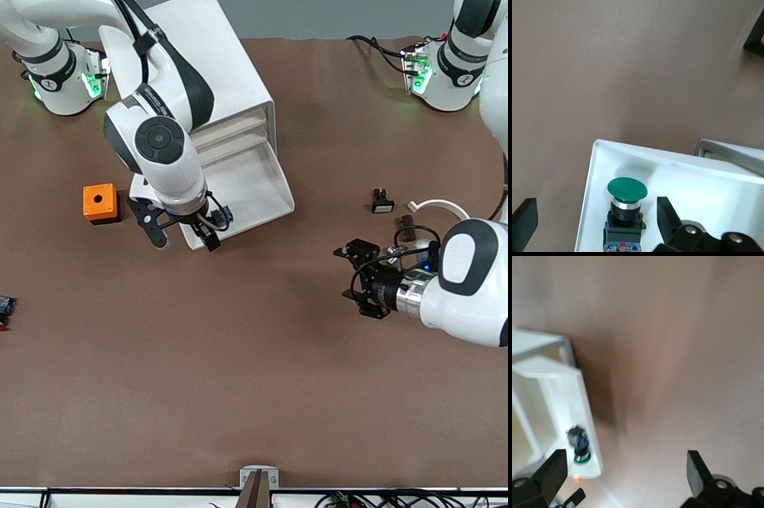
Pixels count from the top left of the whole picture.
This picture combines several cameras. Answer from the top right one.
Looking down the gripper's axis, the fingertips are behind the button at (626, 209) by 1.9 cm.
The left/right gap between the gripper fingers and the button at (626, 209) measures 2.6 cm right.
